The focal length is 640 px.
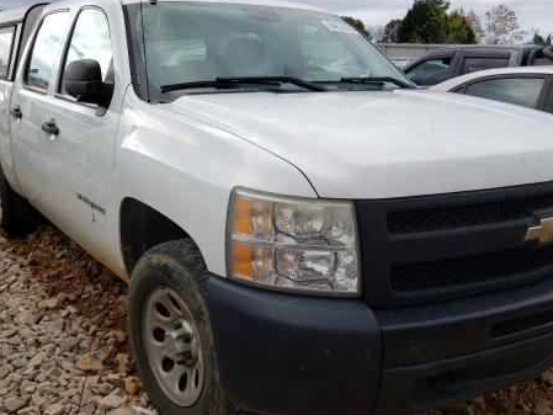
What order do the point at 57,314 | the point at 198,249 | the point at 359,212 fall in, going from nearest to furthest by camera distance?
the point at 359,212 → the point at 198,249 → the point at 57,314

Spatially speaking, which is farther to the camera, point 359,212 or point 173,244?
point 173,244

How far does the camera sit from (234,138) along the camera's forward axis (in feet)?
7.34

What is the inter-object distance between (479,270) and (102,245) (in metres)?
1.90

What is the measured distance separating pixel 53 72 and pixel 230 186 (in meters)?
2.24

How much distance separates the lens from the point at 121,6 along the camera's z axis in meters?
3.28

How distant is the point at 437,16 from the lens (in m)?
44.7

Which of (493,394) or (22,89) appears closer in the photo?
(493,394)

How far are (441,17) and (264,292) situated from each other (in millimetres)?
46341

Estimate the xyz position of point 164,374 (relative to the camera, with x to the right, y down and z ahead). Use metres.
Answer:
(-0.48, 0.72, 2.71)

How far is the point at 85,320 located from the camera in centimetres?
386

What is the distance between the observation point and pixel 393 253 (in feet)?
6.38

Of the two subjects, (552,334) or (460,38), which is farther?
(460,38)

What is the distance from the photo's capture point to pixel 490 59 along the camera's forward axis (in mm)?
8153

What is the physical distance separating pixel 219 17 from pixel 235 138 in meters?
1.35

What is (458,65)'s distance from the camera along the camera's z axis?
846cm

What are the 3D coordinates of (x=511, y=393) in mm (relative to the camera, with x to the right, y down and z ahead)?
(1138, 900, 3032)

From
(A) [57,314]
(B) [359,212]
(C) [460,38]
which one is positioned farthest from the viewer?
(C) [460,38]

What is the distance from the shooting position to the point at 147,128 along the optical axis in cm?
267

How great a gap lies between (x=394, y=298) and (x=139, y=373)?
4.55ft

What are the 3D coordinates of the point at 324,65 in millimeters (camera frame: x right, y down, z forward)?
(257, -755, 3429)

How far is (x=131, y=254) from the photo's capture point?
2970 millimetres

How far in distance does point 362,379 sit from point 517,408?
54.0 inches
